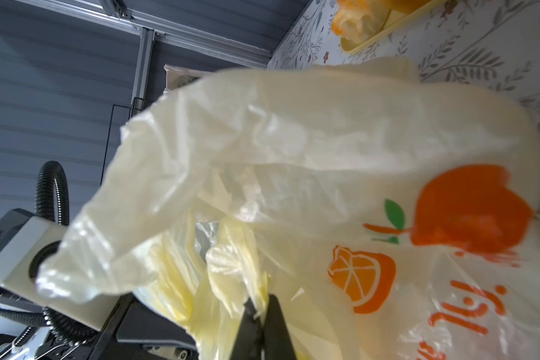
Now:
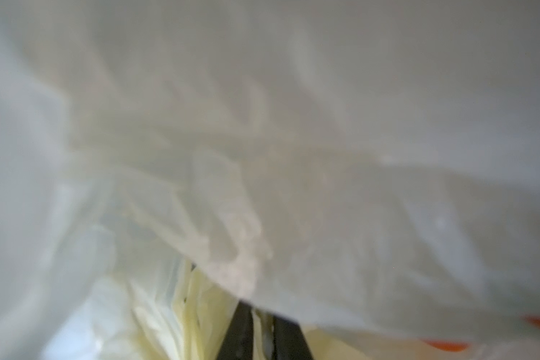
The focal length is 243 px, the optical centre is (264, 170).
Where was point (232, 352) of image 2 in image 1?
on the gripper
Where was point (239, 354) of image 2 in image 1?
on the gripper
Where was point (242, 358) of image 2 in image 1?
on the gripper
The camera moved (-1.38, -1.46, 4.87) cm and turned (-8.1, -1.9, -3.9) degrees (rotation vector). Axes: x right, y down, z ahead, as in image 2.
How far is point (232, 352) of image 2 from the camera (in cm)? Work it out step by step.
Same point in image 1: it moves with the camera, so can't triangulate
Depth ≈ 6.5 cm
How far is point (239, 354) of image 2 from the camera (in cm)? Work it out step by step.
Same point in image 1: it moves with the camera, so can't triangulate
Depth ≈ 6.5 cm
